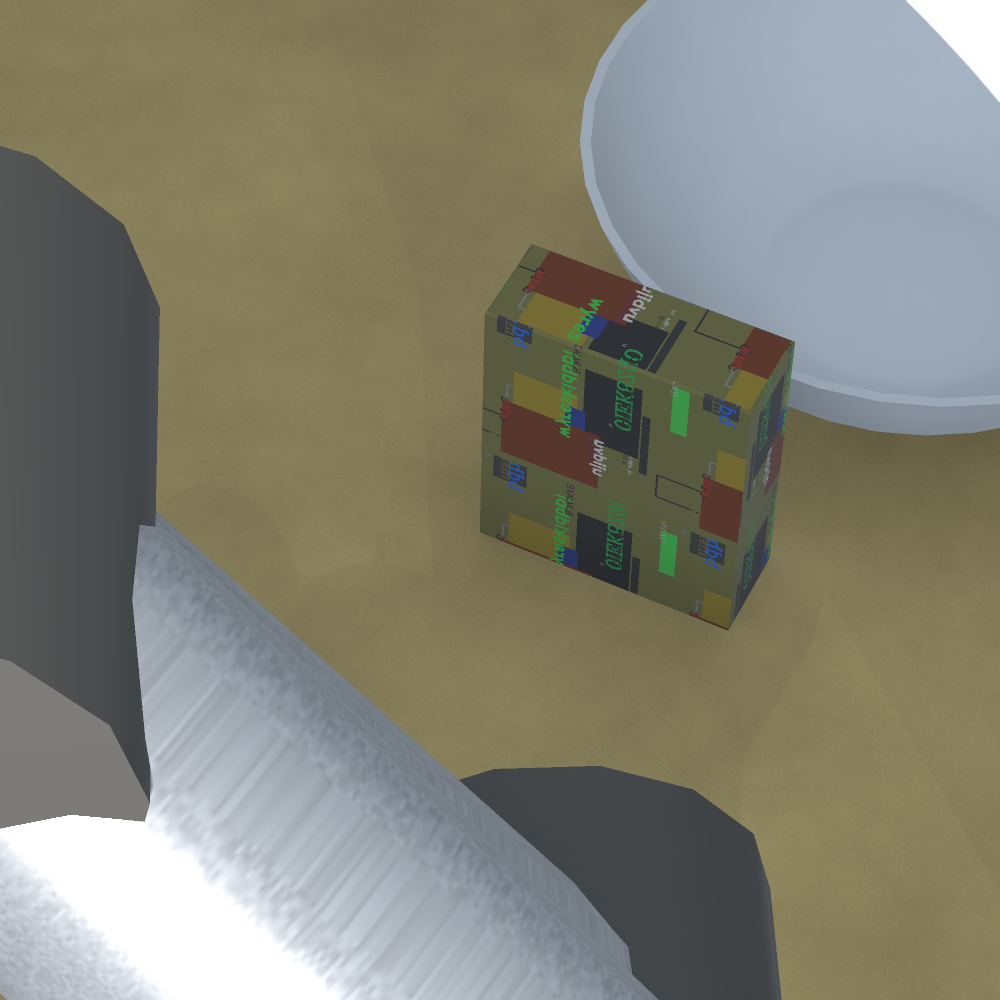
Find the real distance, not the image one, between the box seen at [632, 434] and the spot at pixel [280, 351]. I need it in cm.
14.2 centimetres
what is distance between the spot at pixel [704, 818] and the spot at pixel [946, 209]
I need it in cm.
41.5 centimetres
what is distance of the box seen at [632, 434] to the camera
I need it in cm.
96.5 centimetres
